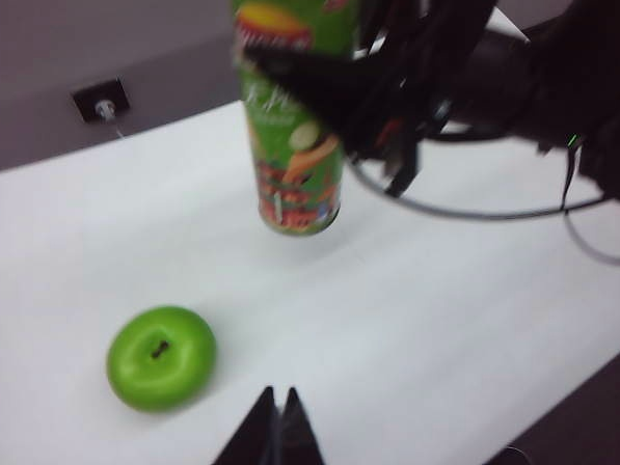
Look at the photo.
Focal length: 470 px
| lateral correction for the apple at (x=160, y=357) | left |
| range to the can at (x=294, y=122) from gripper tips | 20.4 cm |
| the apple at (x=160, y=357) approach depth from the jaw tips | 18.7 cm |
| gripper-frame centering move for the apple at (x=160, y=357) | 11.2 cm left, 17.8 cm down |
